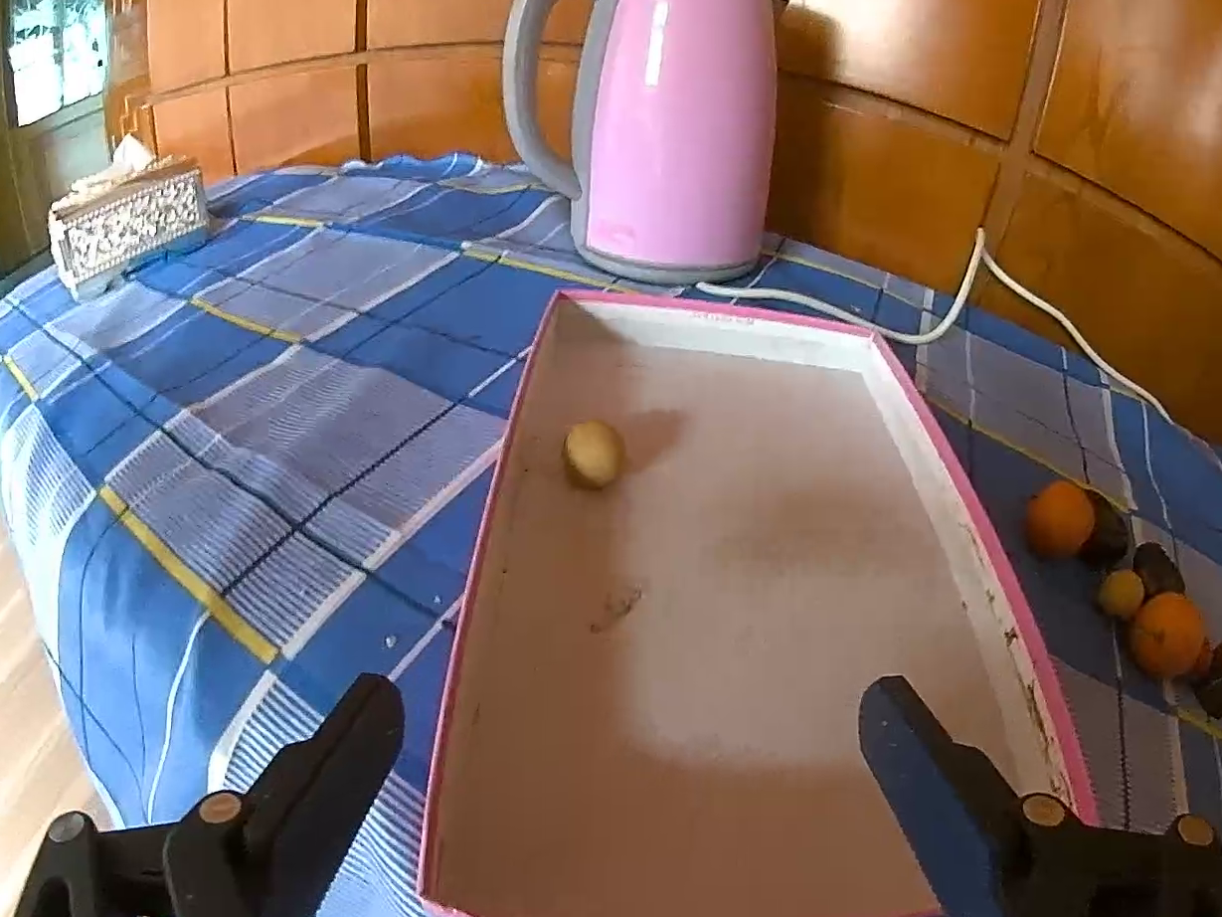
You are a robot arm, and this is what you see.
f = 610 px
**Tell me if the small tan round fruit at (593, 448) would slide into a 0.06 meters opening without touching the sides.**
Yes

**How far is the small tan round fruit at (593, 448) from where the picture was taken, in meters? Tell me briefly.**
Around 0.230 meters.

